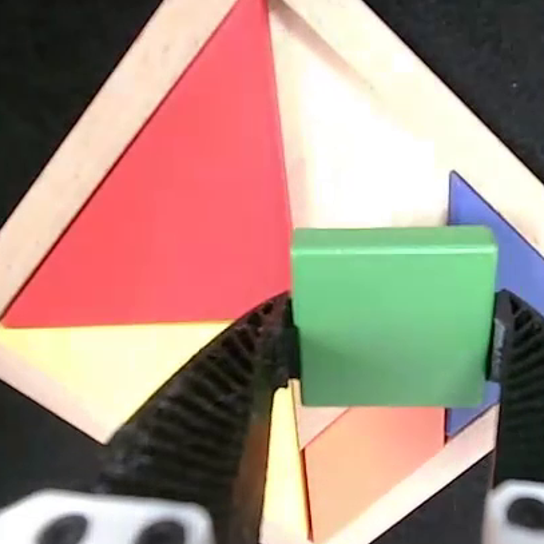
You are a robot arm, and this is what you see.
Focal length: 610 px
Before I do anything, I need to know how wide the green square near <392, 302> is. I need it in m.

0.039 meters

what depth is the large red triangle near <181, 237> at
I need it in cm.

13.7 centimeters

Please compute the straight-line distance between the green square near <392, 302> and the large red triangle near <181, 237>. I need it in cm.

5.2 centimeters

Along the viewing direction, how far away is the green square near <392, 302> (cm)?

11.8 centimeters

